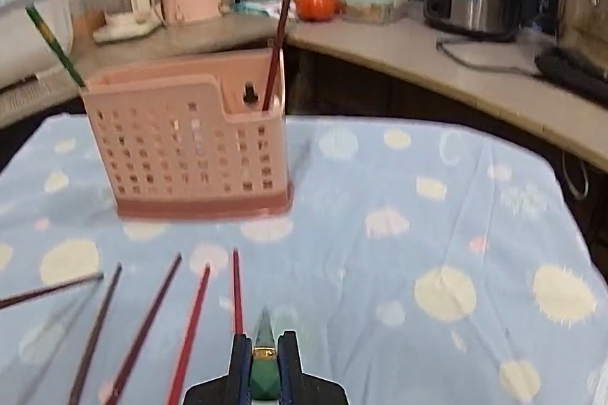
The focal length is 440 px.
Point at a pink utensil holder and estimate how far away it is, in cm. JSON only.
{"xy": [187, 145], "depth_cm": 38.2}
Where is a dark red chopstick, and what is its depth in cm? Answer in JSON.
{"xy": [94, 338], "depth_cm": 32.4}
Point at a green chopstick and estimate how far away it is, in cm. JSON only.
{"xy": [44, 28], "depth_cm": 30.2}
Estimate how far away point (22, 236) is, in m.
0.431
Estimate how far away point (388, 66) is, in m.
0.694
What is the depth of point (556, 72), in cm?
60.4
